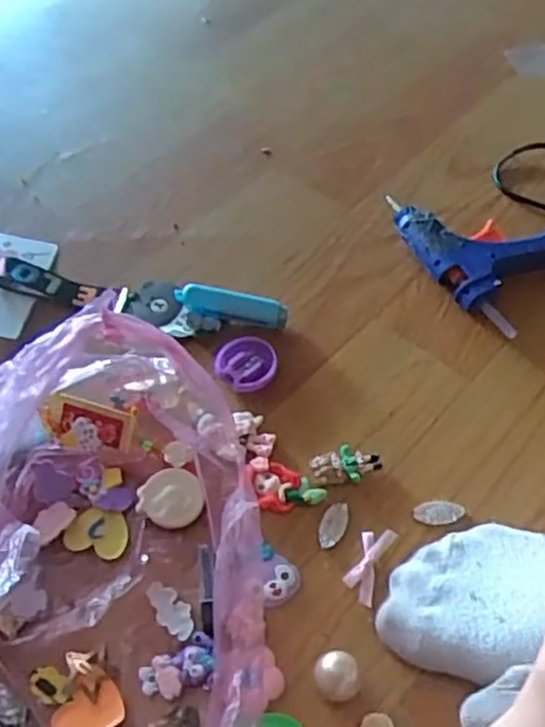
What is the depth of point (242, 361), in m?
0.49
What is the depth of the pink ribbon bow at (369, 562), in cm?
42.3
